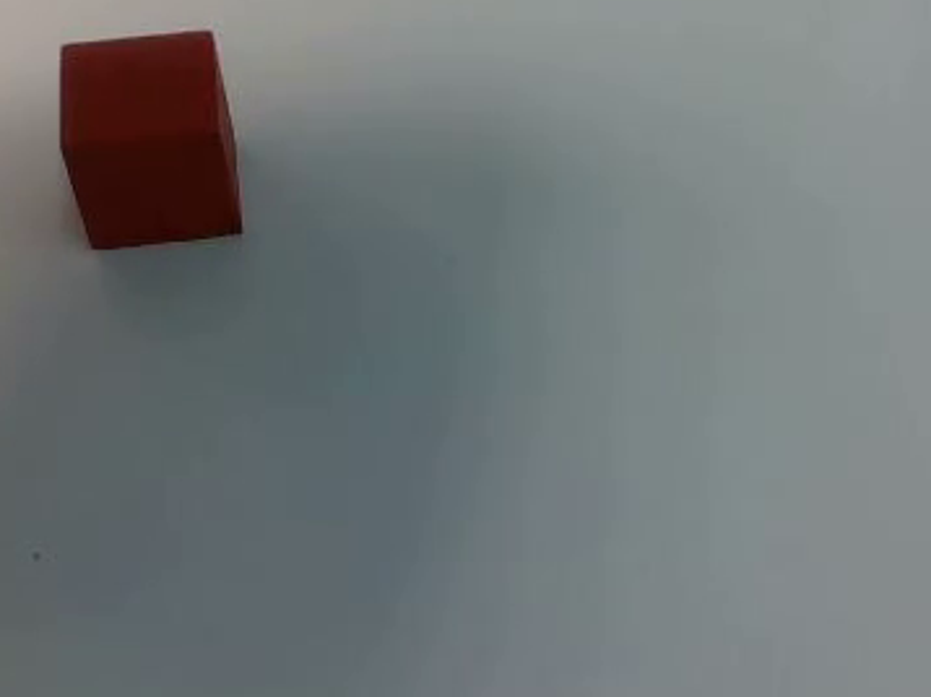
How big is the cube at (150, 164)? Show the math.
Physical size ≈ 6.4 cm
Edges: (137, 40), (158, 239)
Size in the image = √((158 − 137)² + (239 − 40)²) = 200 px
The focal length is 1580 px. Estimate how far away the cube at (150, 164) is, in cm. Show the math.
Distance = focal length × physical size ÷ size in the image = 1580 × 6.4 ÷ 200 = 50.6 cm
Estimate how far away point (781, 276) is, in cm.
51.5
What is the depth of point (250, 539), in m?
0.448
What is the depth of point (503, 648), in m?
0.425
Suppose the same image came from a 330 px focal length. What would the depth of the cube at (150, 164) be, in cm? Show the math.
Distance = focal length × physical size ÷ size in the image = 330 × 6.4 ÷ 200 = 10.6 cm
